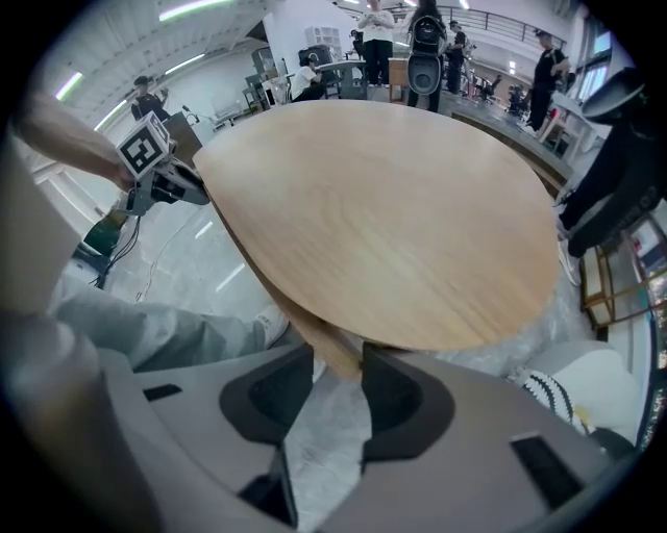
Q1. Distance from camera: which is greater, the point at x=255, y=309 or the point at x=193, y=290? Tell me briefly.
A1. The point at x=193, y=290, it's more distant.

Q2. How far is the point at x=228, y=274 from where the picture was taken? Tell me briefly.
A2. Approximately 66.5 cm.

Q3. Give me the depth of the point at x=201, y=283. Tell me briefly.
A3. Around 66.9 cm.

